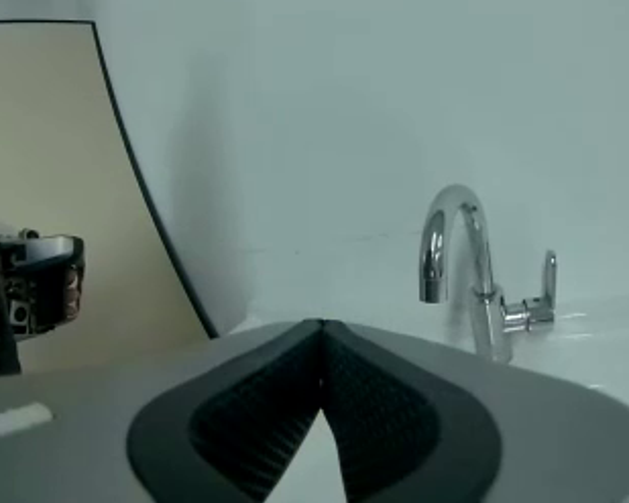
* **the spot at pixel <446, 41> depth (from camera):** 0.299m
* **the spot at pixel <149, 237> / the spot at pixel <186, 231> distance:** 0.135m
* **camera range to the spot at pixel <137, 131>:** 0.774m
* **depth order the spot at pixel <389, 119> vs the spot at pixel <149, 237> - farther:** the spot at pixel <149, 237>
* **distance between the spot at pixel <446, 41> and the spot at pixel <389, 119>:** 0.128m
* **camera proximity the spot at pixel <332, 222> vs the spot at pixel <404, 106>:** the spot at pixel <404, 106>
